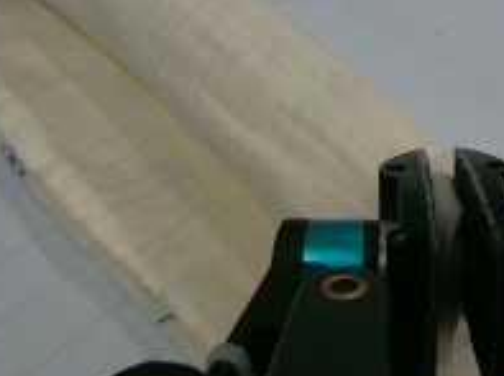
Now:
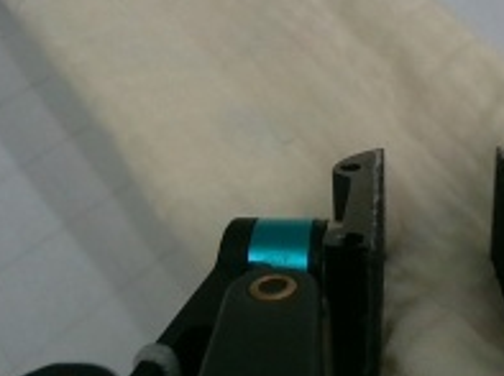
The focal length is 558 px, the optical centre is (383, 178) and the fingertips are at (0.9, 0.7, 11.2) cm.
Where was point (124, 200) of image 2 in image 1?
[118, 317]
